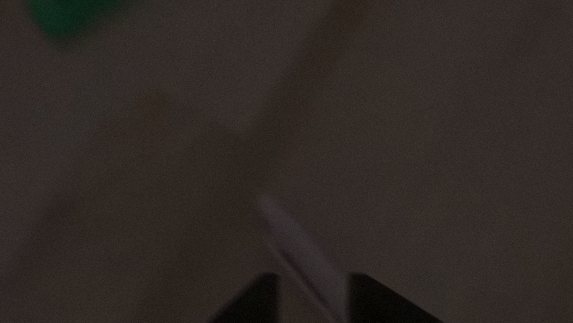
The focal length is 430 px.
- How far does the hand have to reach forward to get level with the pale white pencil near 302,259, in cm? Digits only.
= 3.4
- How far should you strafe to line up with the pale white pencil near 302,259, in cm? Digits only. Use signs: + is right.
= -0.3
